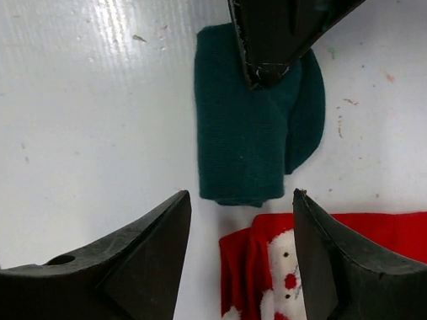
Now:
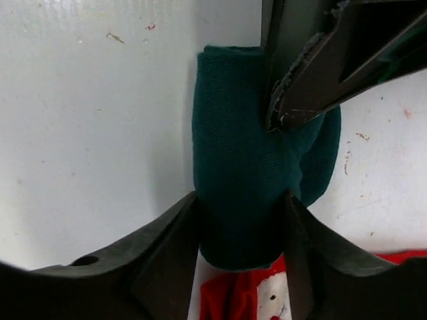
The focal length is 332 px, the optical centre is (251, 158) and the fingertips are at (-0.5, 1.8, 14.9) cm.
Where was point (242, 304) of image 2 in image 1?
[253, 251]
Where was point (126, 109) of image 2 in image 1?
[150, 91]
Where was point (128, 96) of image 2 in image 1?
[150, 81]
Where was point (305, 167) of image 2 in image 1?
[293, 124]
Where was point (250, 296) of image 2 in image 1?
[260, 244]
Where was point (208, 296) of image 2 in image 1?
[226, 250]
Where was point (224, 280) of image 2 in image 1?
[239, 234]
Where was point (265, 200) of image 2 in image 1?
[256, 151]
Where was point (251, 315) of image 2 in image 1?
[263, 264]
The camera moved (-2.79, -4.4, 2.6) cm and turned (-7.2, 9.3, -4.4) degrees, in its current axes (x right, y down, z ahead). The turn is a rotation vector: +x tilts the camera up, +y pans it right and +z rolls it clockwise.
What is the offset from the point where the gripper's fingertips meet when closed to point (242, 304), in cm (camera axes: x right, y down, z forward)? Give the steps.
Same point in image 1: (253, 251)
Lens distortion: small
Corrected for the turn = (253, 251) rotated by (7.2, -9.3, 4.4) degrees = (194, 206)
Shift in y = 206 − 304 = -98 px
Pixels from centre = 206 − 158 = 48 px
Depth = (focal length × move down − pixels from centre × move ahead) ÷ shift = (332 × (-4.4) − 48 × 2.6) ÷ (-98) = (-1460.8 − 124.8) ÷ (-98) = -1585.6 ÷ (-98) = 16.2 cm
Right of the camera = (x − centre x) × depth ÷ focal length = (242 − 251) × 16.2 ÷ 332 = -0.4 cm
Down from the camera = (y − centre y) × depth ÷ focal length = (304 − 158) × 16.2 ÷ 332 = 7.1 cm
From the fingertips = (right, down, depth) − fingertips = (-0.4, 7.1, 16.2) − (-0.5, 1.8, 14.9) = (0.1, 5.3, 1.3) cm
Between the fingers? no
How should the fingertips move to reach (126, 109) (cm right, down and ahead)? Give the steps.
Same point in image 1: (150, 91)
Lens distortion: small
Corrected for the turn = (150, 91) rotated by (7.2, -9.3, 4.4) degrees = (90, 29)
Shift in y = 29 − 109 = -80 px
Pixels from centre = 29 − 158 = -129 px
Depth = (focal length × move down − pixels from centre × move ahead) ÷ shift = (332 × (-4.4) − (-129) × 2.6) ÷ (-80) = (-1460.8 − (-335.4)) ÷ (-80) = -1125.4 ÷ (-80) = 14.1 cm
Right of the camera = (x − centre x) × depth ÷ focal length = (126 − 251) × 14.1 ÷ 332 = -5.3 cm
Down from the camera = (y − centre y) × depth ÷ focal length = (109 − 158) × 14.1 ÷ 332 = -2.1 cm
From the fingertips = (right, down, depth) − fingertips = (-5.3, -2.1, 14.1) − (-0.5, 1.8, 14.9) = (-4.8, -3.9, -0.8) cm
Between the fingers? no
